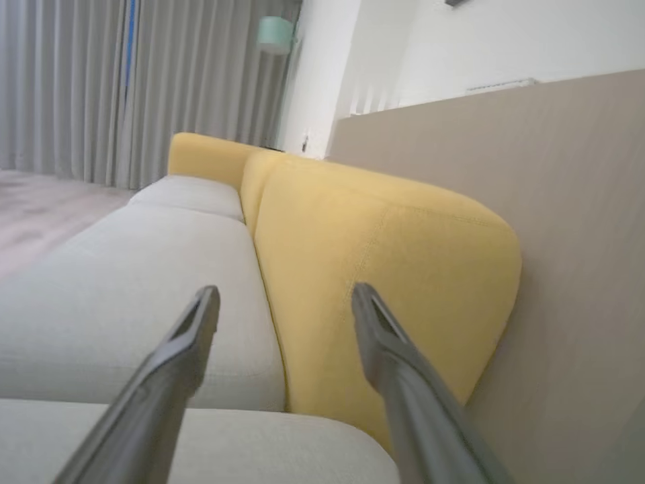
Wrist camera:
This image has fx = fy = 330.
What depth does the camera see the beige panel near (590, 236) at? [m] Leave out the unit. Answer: 0.498
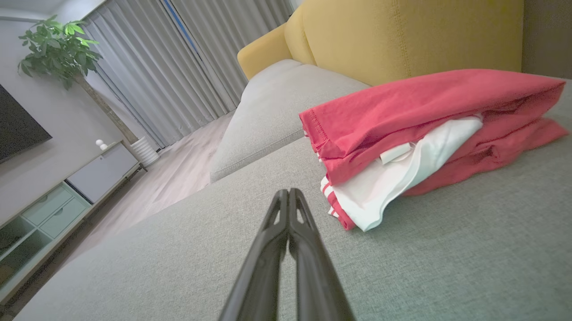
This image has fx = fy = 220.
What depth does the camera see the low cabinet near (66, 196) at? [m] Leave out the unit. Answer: 1.842
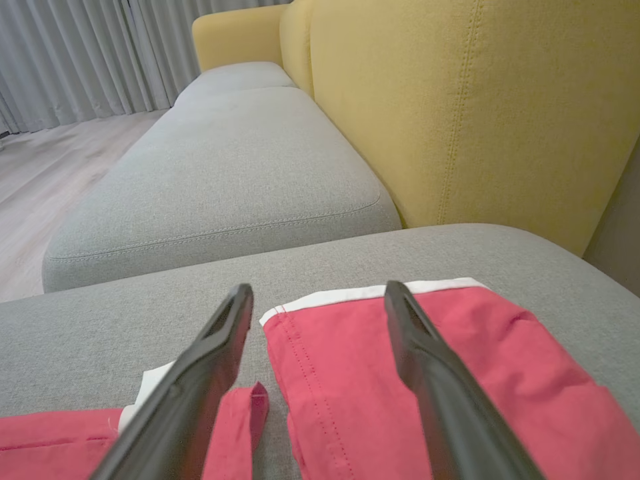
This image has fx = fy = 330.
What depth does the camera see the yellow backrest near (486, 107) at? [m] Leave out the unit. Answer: 0.395
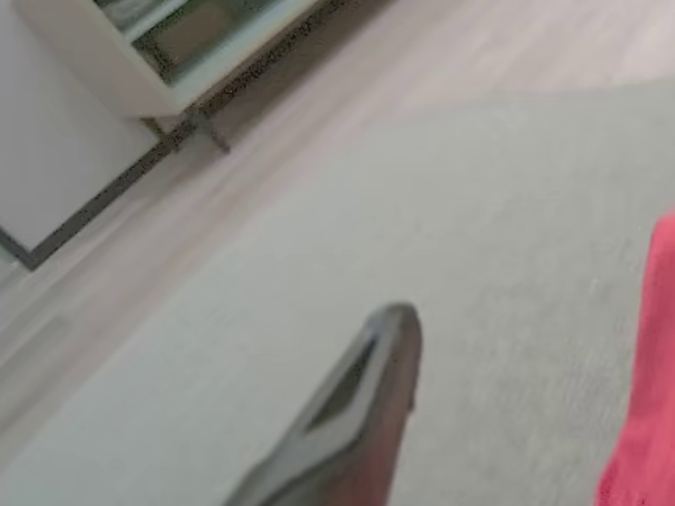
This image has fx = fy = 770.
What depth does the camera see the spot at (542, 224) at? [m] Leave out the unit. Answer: 0.307
